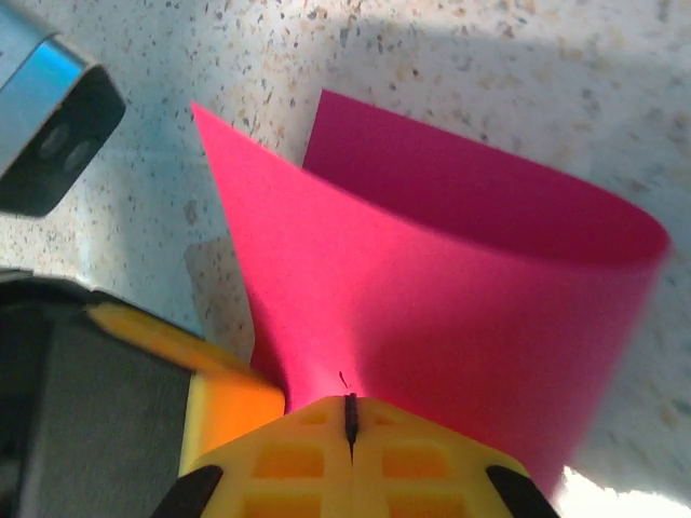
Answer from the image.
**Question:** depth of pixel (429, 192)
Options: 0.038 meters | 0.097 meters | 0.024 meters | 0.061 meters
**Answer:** 0.097 meters

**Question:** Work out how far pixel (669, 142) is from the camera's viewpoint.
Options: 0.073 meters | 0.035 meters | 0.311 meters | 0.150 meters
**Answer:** 0.073 meters

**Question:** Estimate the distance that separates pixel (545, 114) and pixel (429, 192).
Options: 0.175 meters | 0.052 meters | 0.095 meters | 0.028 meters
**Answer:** 0.028 meters

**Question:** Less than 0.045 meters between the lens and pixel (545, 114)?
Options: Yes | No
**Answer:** No

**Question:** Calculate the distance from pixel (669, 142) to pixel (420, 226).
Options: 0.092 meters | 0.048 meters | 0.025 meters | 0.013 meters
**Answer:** 0.048 meters

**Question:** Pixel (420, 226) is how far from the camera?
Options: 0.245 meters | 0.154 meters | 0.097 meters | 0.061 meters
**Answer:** 0.097 meters

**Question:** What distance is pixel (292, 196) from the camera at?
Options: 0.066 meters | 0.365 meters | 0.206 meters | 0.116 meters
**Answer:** 0.116 meters

